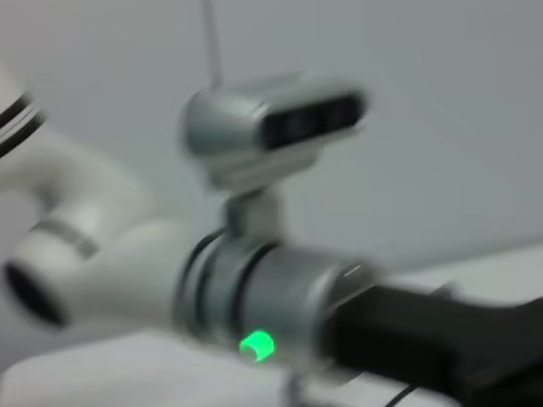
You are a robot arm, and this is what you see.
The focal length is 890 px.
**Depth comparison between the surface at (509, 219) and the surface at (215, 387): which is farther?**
The farther one is the surface at (509, 219).

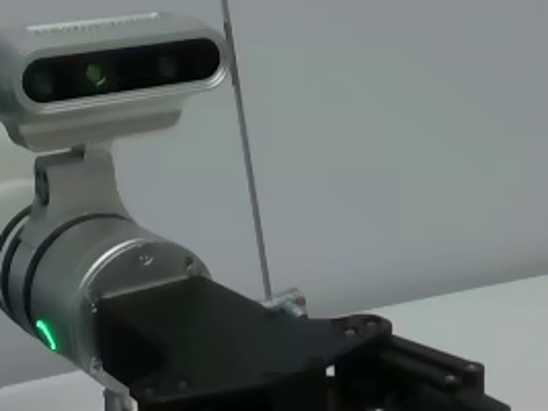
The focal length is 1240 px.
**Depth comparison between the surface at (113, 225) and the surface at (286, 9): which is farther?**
The farther one is the surface at (286, 9).

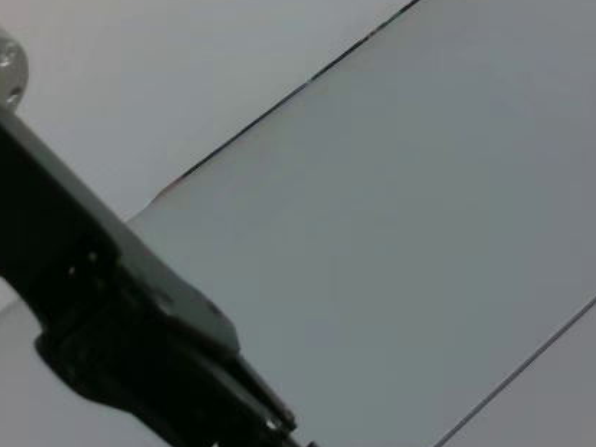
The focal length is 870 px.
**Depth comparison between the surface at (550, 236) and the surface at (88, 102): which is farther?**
The farther one is the surface at (88, 102).

